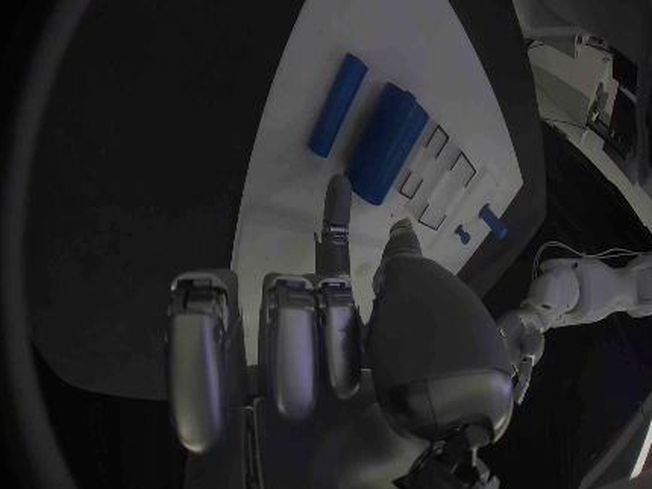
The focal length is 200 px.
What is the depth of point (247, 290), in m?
0.16
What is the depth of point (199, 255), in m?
0.13
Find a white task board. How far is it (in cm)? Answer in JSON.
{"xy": [407, 34], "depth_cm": 9.9}
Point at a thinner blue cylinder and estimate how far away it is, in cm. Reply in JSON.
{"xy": [351, 73], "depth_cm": 9.2}
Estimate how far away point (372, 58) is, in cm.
10.2
